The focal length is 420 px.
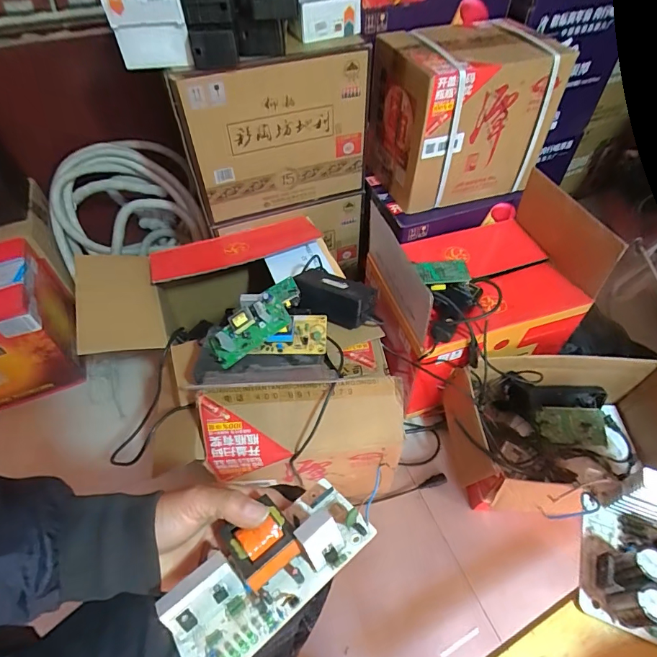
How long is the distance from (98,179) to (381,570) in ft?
3.71

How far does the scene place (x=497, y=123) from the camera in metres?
0.83

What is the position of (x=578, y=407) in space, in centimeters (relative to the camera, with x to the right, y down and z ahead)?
(54.5, 17.2, 91.4)

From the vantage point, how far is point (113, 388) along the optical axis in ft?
3.41

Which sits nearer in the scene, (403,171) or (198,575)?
(198,575)

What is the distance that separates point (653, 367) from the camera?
2.764 ft

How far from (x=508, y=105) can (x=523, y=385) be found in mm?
549

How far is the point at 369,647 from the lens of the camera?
2.398ft

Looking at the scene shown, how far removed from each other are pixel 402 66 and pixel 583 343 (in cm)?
75.9

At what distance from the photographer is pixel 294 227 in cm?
103.6

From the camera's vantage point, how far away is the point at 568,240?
0.88 meters

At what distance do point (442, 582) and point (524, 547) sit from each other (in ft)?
0.57

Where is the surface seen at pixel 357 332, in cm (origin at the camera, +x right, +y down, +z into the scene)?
(5.3, 0.7, 76.2)

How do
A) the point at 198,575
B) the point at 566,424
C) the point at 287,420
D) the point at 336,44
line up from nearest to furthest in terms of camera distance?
the point at 198,575 < the point at 287,420 < the point at 336,44 < the point at 566,424

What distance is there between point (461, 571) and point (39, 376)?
1001 millimetres

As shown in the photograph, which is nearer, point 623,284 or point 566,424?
point 566,424

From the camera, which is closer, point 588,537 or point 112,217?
point 588,537

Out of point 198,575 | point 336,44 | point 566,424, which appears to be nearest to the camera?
point 198,575

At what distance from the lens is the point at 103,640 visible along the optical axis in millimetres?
351

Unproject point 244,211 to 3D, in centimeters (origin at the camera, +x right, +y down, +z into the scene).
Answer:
(-19.4, -27.0, 96.8)

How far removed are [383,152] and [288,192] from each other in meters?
0.24

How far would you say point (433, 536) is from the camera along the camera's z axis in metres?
0.83

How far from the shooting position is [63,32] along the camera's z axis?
2.753ft
